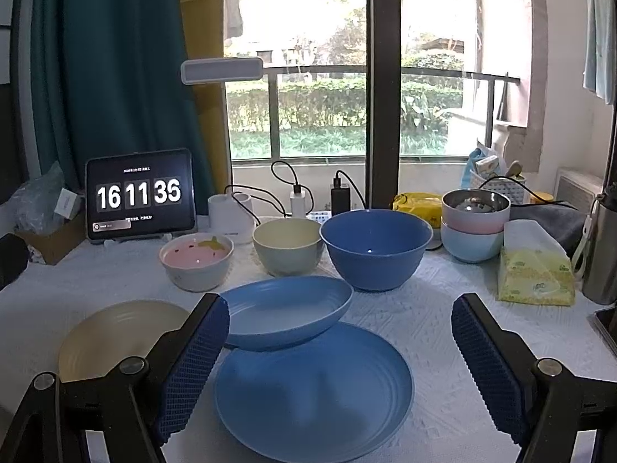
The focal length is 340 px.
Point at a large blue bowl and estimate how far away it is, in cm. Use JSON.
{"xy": [398, 242], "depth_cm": 55.3}
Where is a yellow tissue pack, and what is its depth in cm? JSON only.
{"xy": [534, 265], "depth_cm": 42.8}
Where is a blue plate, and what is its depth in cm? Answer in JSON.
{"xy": [327, 399], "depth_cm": 29.6}
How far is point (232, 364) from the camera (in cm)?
32.0
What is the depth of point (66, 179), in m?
0.64
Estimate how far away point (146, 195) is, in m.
0.63
